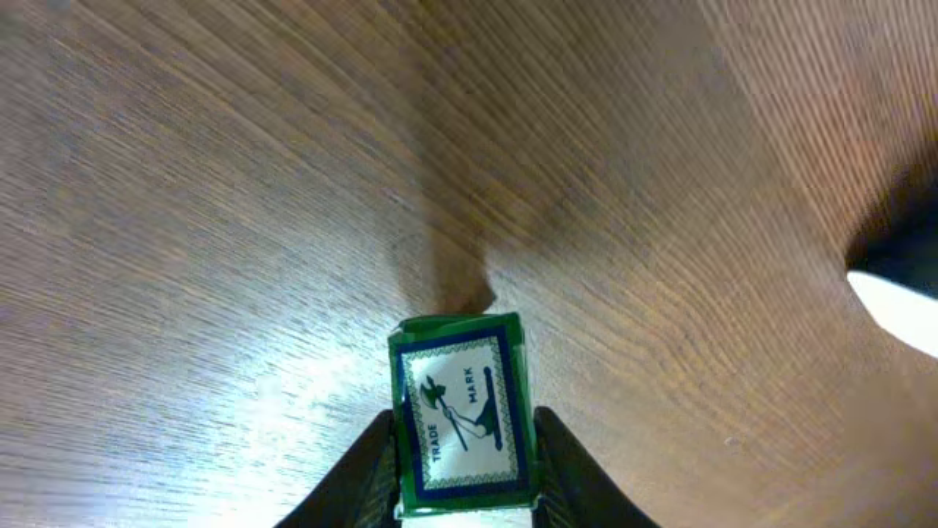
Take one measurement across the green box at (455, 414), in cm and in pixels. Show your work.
Physical size ≈ 2.5 cm
Edges: (394, 418), (530, 411)
Size in pixels = sqrt((530 - 394)^2 + (418 - 411)^2) = 136 px
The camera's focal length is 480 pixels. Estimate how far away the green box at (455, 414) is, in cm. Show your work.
Depth = focal length * physical size / size in pixels = 480 * 2.5 / 136 = 8.8 cm
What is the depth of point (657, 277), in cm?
19.6
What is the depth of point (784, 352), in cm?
26.0
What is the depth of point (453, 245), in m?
0.16
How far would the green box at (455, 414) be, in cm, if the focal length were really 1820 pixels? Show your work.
Depth = focal length * physical size / size in pixels = 1820 * 2.5 / 136 = 33.5 cm
